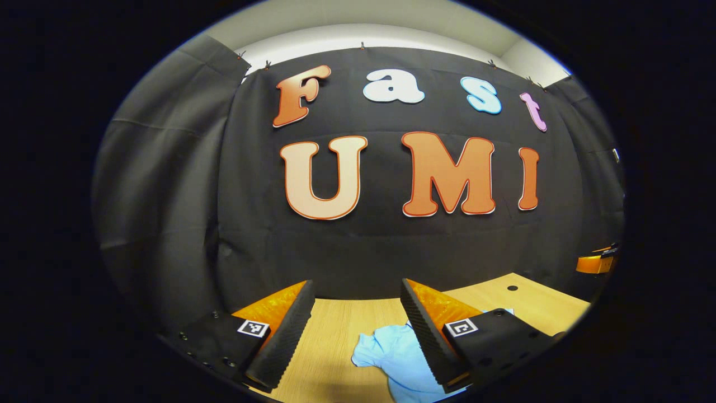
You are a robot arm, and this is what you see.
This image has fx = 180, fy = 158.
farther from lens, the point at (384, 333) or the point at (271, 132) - the point at (271, 132)
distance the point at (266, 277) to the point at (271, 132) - 69.1 cm
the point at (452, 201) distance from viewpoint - 55.7 cm
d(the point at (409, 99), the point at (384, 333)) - 95.1 cm
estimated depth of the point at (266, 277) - 61.8 cm
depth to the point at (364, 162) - 59.2 cm
